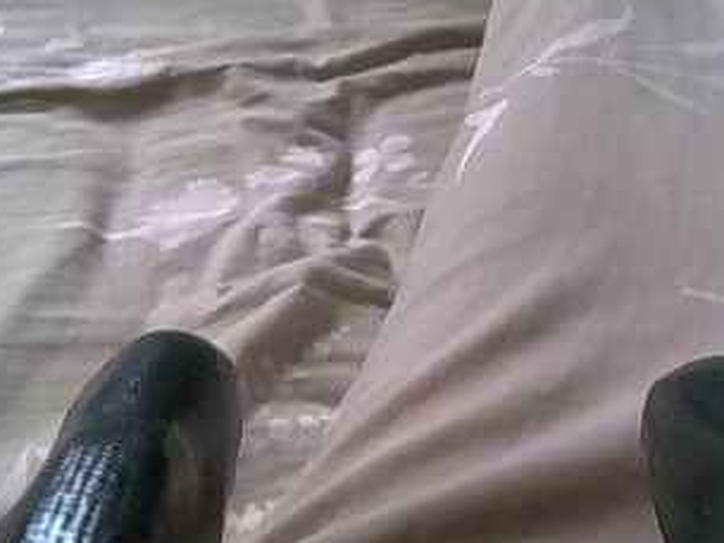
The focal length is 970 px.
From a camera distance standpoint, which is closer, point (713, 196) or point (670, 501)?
point (670, 501)

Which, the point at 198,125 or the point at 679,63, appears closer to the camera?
the point at 679,63

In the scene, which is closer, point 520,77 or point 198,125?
point 520,77

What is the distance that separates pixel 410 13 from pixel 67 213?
0.311 metres

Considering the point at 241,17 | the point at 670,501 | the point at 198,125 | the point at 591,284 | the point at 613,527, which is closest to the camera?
the point at 670,501

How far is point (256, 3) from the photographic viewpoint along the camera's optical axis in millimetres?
738

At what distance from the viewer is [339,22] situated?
71.7cm

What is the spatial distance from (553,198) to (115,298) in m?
0.234

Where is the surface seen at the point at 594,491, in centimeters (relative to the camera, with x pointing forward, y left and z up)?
(28.9, -7.1, -6.7)

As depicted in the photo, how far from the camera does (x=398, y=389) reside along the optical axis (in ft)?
1.108

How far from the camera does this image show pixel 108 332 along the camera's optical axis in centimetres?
48.9

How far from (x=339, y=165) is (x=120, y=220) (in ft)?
0.457

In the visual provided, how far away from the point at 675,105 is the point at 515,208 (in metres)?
0.109

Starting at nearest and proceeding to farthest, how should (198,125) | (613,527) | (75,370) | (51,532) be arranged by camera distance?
(51,532), (613,527), (75,370), (198,125)

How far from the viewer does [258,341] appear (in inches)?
18.71

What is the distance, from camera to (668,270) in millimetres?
374

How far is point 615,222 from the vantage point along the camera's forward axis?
40.0cm

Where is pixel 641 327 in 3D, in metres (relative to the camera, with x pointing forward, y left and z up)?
(0.348, -0.102, -0.020)

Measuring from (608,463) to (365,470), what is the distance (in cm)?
7.7

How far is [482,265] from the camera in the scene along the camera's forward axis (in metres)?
0.394

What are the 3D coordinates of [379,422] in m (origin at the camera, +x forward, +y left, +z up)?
(0.328, -0.006, -0.052)

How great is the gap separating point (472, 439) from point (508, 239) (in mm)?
119

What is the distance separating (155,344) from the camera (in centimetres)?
9.8
